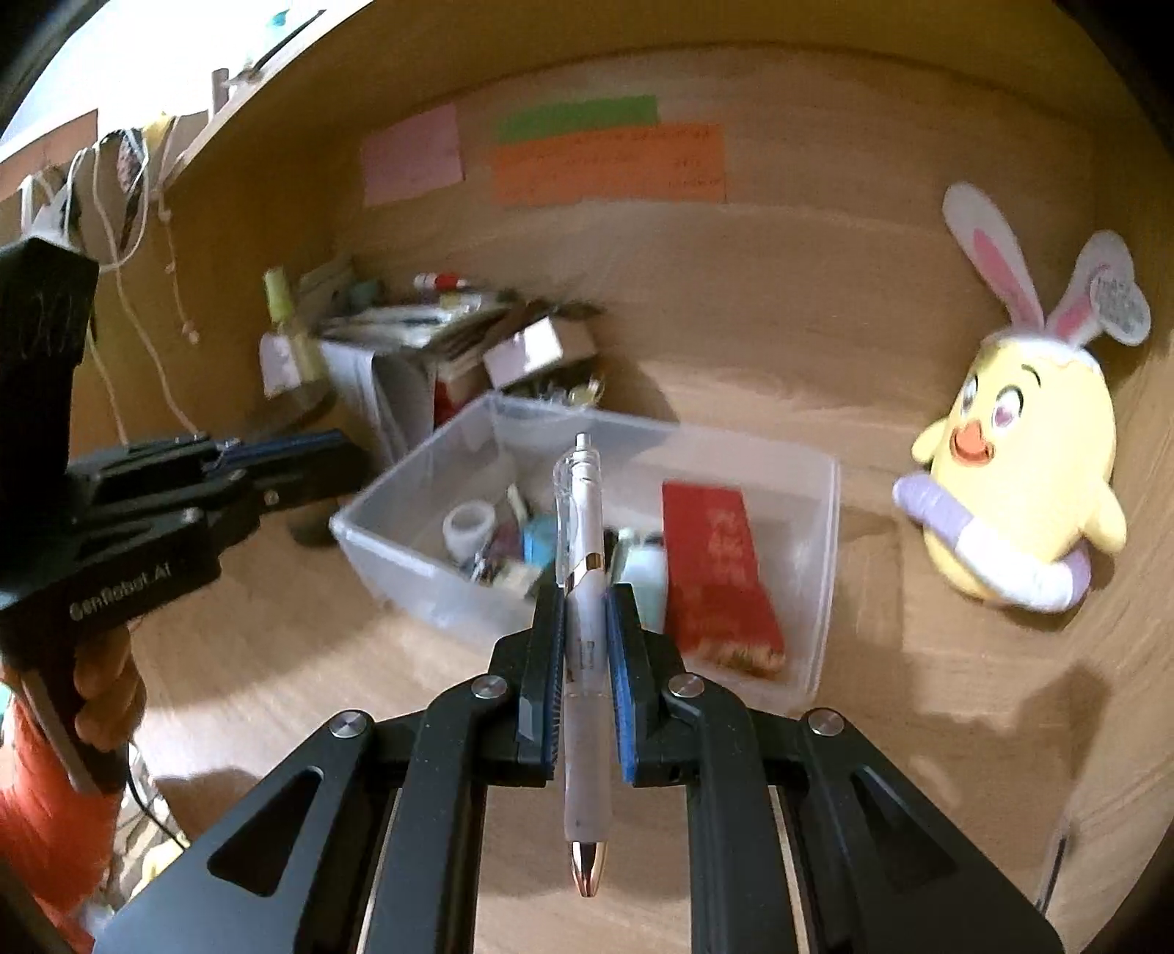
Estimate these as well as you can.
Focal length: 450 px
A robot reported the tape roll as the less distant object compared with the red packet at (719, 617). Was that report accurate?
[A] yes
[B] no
B
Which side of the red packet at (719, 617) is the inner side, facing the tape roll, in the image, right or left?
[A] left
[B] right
A
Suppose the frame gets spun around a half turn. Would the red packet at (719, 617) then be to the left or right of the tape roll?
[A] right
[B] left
B
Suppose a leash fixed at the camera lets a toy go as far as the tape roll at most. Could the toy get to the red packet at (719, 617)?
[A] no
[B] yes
B
